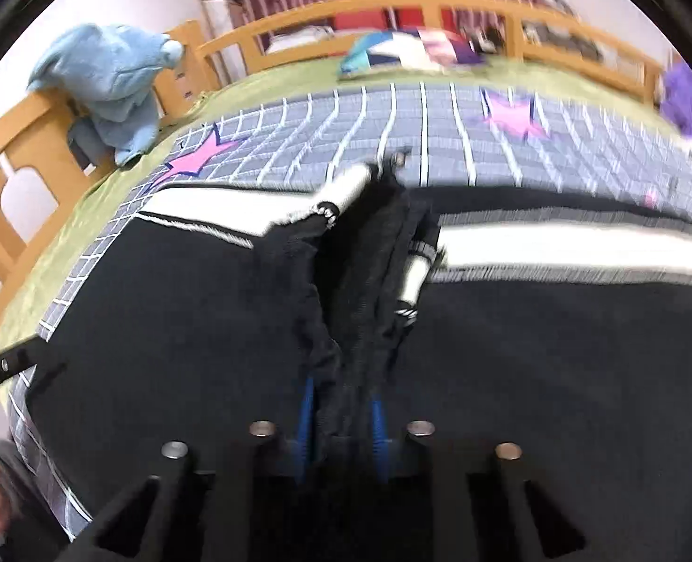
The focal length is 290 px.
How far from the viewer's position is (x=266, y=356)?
0.119 metres

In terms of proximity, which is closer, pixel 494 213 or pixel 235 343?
pixel 235 343

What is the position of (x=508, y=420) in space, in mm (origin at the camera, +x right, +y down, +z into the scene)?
(62, 51, 88)

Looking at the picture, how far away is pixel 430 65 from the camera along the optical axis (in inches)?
19.34

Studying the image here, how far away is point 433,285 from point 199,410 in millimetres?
121

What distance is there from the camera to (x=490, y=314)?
120 mm

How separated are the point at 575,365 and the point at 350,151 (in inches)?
10.12

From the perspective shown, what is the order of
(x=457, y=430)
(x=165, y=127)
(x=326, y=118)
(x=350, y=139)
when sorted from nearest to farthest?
(x=457, y=430)
(x=350, y=139)
(x=326, y=118)
(x=165, y=127)

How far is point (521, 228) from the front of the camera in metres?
0.140

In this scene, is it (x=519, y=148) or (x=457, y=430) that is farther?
(x=519, y=148)

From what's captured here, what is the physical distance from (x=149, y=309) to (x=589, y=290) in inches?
9.80

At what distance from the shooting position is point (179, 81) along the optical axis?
0.744 m

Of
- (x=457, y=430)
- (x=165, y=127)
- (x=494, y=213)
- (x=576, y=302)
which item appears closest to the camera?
(x=457, y=430)

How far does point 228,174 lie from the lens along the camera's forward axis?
11.82 inches

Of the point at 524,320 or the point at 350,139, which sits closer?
the point at 524,320

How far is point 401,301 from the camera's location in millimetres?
123

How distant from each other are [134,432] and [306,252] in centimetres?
12.0

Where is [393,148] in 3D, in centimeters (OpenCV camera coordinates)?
(4.6, -12.9, 25.8)

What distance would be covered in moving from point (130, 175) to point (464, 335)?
2.259ft

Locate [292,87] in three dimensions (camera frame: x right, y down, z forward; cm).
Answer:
(-12.9, -48.6, 60.0)

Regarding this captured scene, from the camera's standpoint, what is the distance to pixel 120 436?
0.095m

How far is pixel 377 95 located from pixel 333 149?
0.513ft

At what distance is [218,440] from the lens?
9.6 cm
